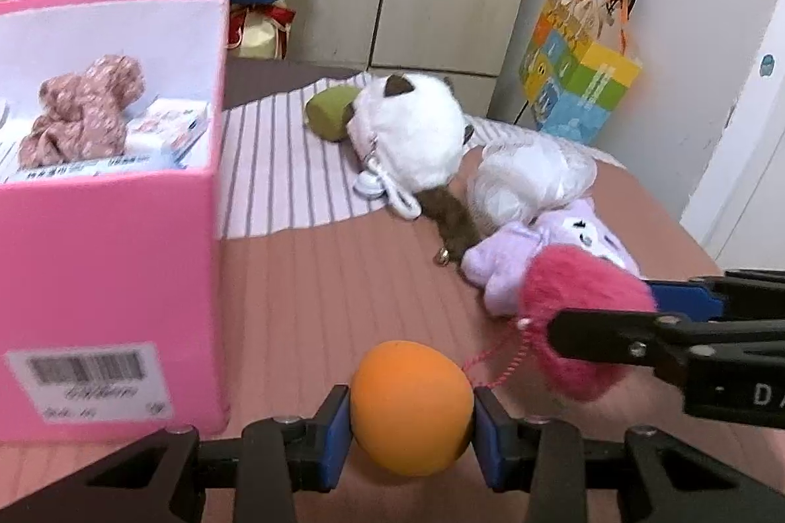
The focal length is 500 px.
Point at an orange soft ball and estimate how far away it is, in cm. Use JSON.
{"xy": [410, 407], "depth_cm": 12.9}
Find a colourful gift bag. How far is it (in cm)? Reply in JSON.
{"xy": [587, 80], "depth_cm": 72.7}
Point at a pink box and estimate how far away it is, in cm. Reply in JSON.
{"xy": [45, 285], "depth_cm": 10.0}
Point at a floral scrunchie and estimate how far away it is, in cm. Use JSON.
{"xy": [84, 113], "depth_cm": 24.2}
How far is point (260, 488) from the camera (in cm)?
7.4
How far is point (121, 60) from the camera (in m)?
0.252
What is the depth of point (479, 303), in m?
0.261
